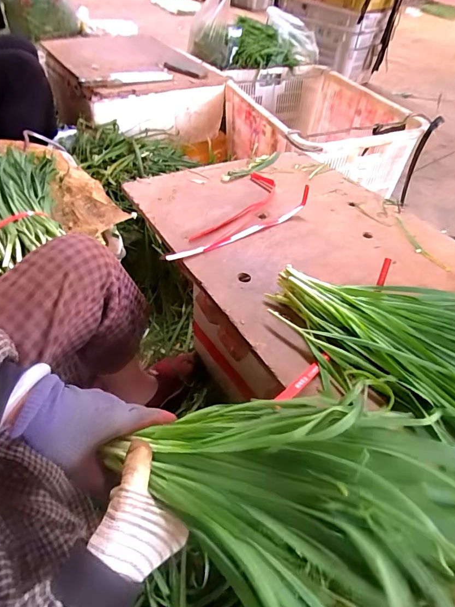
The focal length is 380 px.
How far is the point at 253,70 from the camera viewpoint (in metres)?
1.540

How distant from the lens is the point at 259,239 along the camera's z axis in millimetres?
702

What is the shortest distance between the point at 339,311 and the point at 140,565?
37.0cm

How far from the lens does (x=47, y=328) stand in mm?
463

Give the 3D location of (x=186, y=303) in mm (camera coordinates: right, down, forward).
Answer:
(-112, -5, 1061)

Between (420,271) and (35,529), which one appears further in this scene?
(420,271)

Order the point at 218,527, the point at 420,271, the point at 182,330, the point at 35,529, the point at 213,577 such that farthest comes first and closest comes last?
the point at 182,330
the point at 420,271
the point at 213,577
the point at 35,529
the point at 218,527

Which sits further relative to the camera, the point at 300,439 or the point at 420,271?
the point at 420,271

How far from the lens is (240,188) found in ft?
2.792

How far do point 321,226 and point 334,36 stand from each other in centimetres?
220.2

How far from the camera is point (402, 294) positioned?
0.596m

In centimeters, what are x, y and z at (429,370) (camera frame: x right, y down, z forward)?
(25.8, 8.2, 49.2)

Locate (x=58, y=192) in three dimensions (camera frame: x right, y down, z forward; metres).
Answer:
(-0.350, -0.232, 0.774)

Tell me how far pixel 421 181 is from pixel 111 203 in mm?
1511

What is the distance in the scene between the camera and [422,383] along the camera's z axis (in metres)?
0.479

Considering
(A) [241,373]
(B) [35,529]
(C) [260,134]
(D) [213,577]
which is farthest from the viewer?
(C) [260,134]

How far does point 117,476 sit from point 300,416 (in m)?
0.194

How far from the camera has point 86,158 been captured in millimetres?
1129

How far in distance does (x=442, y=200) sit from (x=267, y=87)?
91.6 cm

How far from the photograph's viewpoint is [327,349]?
1.691 feet

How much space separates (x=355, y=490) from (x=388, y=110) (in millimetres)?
1396

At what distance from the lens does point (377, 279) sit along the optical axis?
0.632 meters
